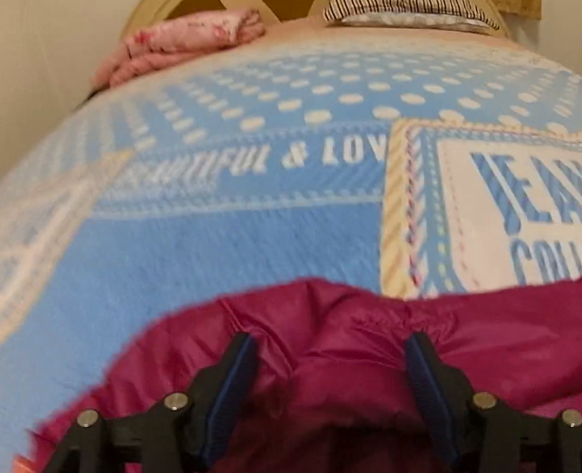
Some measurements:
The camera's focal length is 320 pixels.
<question>how far away is point <119, 112> from the camera in this shot
Answer in millimetres. A rough figure will do. Just the number.</question>
<answer>552</answer>
<question>What depth does the camera see point <444, 169> at, in millimetres? A rough figure will do. Just the number.</question>
<answer>232</answer>
<question>So how far away from us is point <103, 150> in this picture, in millimetres? A rough figure will do. Just the number.</question>
<answer>409</answer>
<question>Judging from the image, how far is point <247, 230> from point <197, 104>, in millimetres? A rough figure will do. Just the number.</question>
<answer>332</answer>
<question>Let me check the distance from point <444, 169> to point <103, 150>. Answer in millimetres. A rough figure will do. Just the number.</question>
<answer>450</answer>
<question>Q: distance between point <360, 227> and point <88, 61>, in millimetres? A rough figure will do. Just the number.</question>
<answer>1894</answer>
<question>Which is the closer of the two, point <88, 61> or point <360, 227>?</question>
<answer>point <360, 227></answer>
